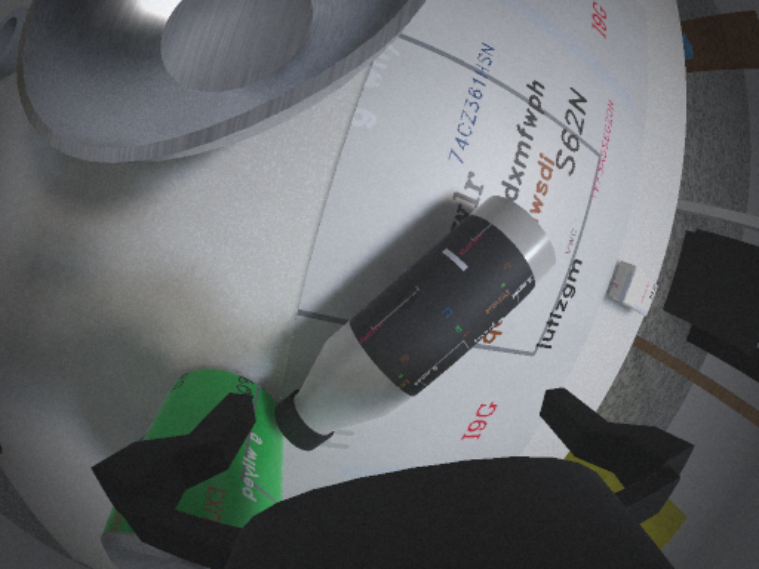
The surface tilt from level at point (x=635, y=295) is 1 degree.
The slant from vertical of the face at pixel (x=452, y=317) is 73 degrees.
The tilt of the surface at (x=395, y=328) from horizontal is 47 degrees.
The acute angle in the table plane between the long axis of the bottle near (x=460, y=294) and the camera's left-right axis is 40 degrees.
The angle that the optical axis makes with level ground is 69 degrees.
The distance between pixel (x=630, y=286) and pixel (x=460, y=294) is 7.1 in.
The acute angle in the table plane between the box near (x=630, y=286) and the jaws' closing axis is 19 degrees.
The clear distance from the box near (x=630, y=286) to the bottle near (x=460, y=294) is 4.6 in.
